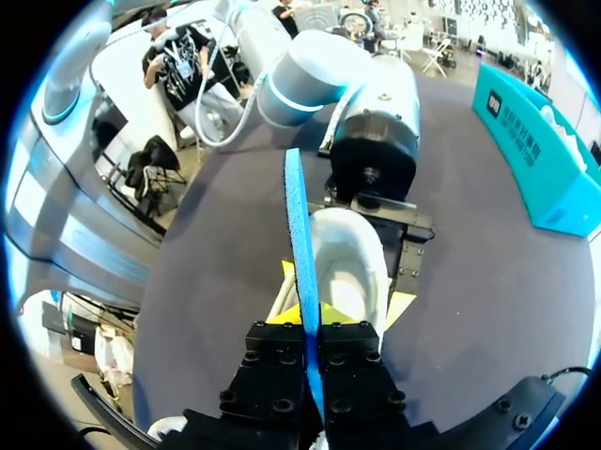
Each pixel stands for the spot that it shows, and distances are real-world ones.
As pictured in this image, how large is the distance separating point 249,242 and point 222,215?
80 millimetres

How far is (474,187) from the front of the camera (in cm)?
21.9

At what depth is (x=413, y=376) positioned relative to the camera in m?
0.138

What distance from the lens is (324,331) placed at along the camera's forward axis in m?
0.081

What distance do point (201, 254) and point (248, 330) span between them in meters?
0.139

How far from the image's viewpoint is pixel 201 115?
3.752 ft

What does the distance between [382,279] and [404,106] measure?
7.50 inches

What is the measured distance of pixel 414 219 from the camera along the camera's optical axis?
0.157 metres

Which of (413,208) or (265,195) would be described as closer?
(413,208)

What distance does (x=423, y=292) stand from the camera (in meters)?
0.179

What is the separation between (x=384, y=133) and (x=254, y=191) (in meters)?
0.231

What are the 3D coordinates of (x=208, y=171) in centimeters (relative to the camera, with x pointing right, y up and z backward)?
(-22.4, 12.6, -36.4)

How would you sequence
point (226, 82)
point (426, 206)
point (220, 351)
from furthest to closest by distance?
point (226, 82), point (426, 206), point (220, 351)

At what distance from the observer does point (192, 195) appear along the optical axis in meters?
0.337

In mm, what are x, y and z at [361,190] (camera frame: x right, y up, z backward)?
(42, 35, -169)

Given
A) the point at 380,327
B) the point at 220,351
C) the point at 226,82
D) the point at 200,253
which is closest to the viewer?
the point at 380,327

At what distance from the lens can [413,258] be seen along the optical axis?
15.7 cm

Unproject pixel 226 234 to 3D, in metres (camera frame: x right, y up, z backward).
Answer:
(-0.126, -0.006, -0.268)

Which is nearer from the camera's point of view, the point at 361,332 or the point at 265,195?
the point at 361,332

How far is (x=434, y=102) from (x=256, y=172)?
0.450 meters

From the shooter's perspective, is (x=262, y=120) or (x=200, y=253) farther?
(x=262, y=120)

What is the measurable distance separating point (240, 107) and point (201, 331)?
5.274ft

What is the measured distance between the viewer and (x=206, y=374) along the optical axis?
173mm
